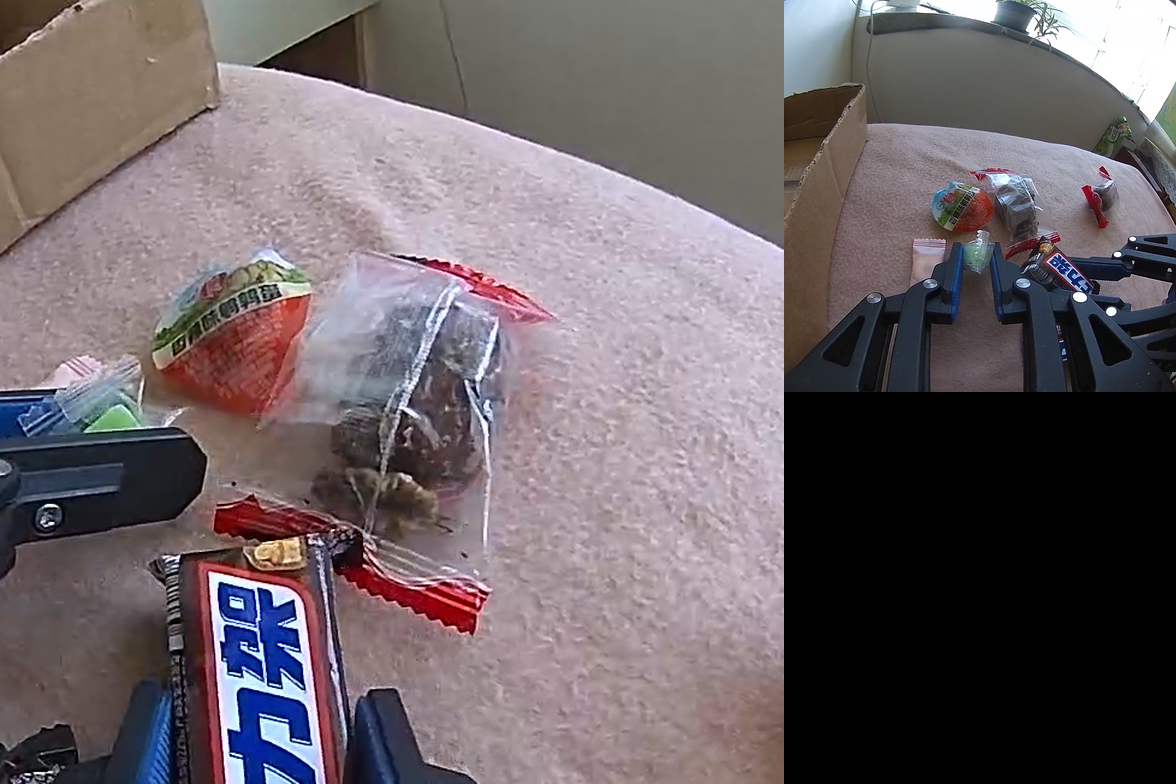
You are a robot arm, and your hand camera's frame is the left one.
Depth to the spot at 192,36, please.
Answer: 23.5 centimetres.
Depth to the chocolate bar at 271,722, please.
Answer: 9.6 centimetres.
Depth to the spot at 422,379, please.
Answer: 13.6 centimetres.
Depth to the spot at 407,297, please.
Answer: 14.8 centimetres.
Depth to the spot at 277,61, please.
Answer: 68.7 centimetres.
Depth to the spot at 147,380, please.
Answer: 17.0 centimetres.
